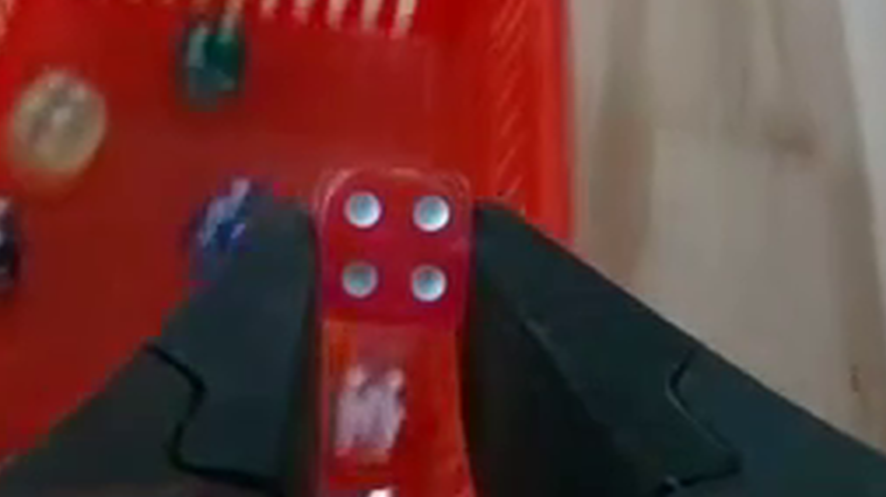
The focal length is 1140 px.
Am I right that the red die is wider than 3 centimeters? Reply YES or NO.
NO
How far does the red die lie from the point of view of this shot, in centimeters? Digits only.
9.6
